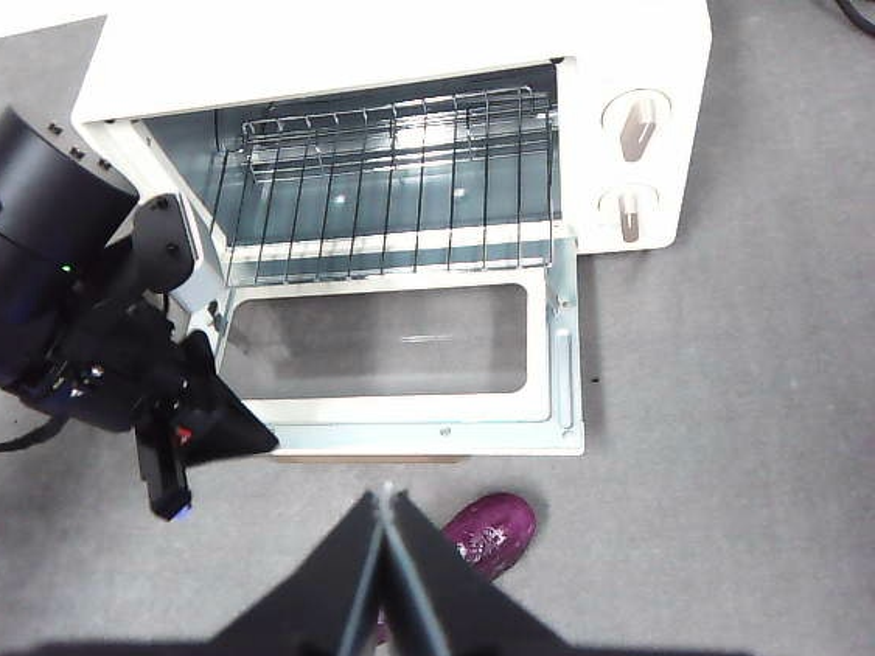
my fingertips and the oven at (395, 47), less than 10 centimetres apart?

No

